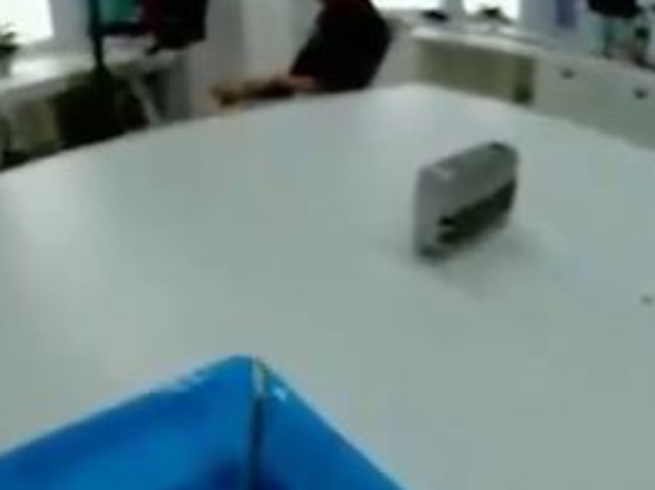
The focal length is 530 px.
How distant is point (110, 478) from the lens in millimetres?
171

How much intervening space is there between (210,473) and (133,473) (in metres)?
0.035

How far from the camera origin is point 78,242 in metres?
0.415

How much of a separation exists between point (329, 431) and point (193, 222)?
317 millimetres

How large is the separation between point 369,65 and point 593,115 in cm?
116.5

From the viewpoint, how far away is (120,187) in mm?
534

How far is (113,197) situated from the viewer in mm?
505

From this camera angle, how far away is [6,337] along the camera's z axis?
29.0 cm

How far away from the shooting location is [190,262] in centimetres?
38.1

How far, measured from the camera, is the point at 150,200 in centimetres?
49.4

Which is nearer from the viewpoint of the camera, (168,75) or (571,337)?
(571,337)

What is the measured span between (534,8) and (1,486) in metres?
7.400

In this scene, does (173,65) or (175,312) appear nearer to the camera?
(175,312)

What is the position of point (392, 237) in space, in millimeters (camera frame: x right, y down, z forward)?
(52, -6, 423)

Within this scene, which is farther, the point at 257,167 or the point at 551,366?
the point at 257,167

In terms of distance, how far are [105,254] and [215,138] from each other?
349 mm

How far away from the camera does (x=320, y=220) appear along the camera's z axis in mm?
450

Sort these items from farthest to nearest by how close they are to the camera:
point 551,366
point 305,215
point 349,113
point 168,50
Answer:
1. point 168,50
2. point 349,113
3. point 305,215
4. point 551,366

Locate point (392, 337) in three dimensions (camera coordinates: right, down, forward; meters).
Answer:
(0.038, 0.053, 0.303)

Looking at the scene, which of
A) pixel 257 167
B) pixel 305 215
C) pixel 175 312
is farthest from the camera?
pixel 257 167

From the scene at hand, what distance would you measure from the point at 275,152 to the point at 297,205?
17.4 centimetres

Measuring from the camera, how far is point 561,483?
20.5 cm

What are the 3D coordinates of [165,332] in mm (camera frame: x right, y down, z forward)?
(-96, 51, 300)
